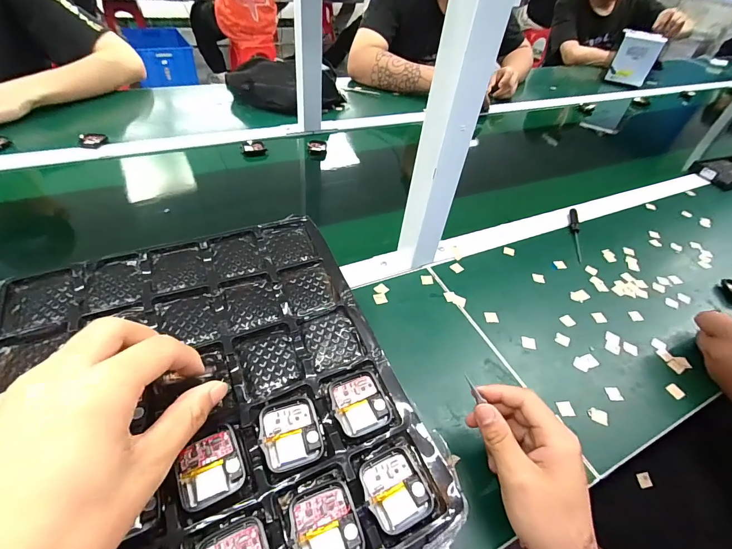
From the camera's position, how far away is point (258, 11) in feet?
7.583

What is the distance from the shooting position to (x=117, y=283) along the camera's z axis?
30.4cm

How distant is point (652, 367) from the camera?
17.33 inches

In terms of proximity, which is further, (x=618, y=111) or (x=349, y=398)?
(x=618, y=111)

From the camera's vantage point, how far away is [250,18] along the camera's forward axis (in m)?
2.316

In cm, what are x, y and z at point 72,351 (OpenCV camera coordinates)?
(-14.3, 3.8, 17.6)

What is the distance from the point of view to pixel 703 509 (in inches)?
17.79

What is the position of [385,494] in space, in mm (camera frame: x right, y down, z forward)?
(12, 136, 223)

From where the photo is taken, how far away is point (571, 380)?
0.413 metres

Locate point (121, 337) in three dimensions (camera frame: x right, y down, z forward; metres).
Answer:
(-0.136, 0.035, 0.200)

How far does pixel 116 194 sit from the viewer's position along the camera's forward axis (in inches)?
42.38

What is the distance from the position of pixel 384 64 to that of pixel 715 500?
1.061m

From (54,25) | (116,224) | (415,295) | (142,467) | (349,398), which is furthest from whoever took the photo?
(116,224)

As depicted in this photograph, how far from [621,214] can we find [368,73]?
723 mm

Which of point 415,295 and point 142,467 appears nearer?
point 142,467

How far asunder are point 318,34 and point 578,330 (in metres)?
0.650

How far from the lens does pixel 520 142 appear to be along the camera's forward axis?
1897 millimetres

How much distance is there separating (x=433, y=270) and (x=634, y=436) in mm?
286

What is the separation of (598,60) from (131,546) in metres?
1.786

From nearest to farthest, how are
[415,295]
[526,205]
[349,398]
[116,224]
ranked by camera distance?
[349,398], [415,295], [526,205], [116,224]

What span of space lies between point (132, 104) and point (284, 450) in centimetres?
98.4

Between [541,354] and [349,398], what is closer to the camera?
[349,398]

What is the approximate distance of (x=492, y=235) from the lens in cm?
57.1
